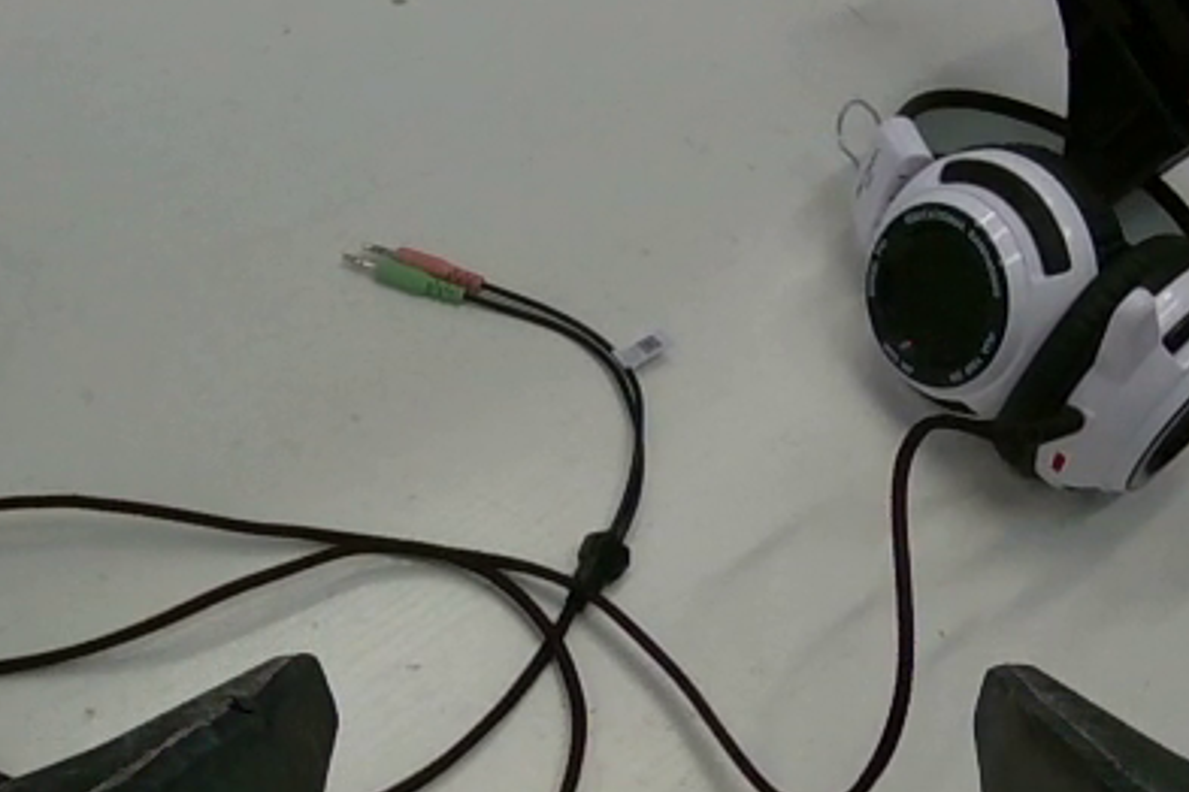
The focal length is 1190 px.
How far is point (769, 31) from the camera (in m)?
0.583
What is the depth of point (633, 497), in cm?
42.0
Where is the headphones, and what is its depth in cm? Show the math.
Location: (1087, 340)
Edges: (943, 403), (1105, 200)
Size in the image = sqrt((1105 - 943)^2 + (403 - 200)^2) = 260 px
Physical size ≈ 8.8 cm
Depth = focal length * physical size / size in the image = 1190 * 8.8 / 260 = 40.3 cm
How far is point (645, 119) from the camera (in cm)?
53.2
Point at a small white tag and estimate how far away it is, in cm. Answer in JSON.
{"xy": [642, 349], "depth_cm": 45.8}
